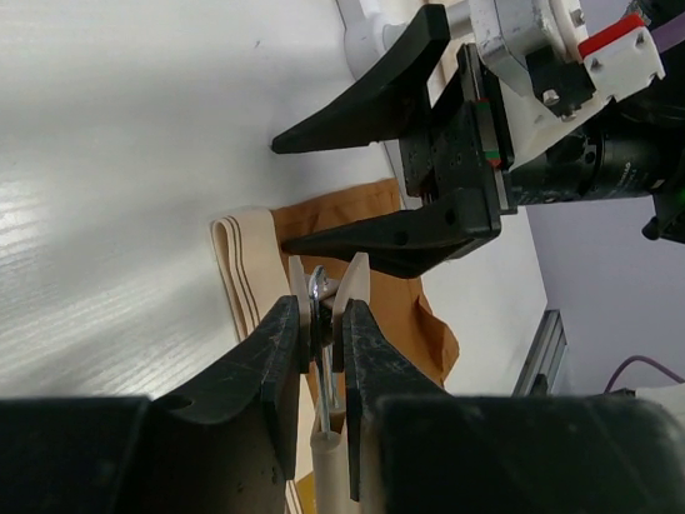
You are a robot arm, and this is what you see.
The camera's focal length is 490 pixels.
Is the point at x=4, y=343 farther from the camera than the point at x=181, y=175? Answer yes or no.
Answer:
No
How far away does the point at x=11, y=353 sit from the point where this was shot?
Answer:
6 inches
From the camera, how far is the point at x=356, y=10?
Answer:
15 inches
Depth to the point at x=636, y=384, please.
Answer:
33 inches
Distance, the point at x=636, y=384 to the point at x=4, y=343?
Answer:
37 inches
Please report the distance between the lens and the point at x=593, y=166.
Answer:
9 inches
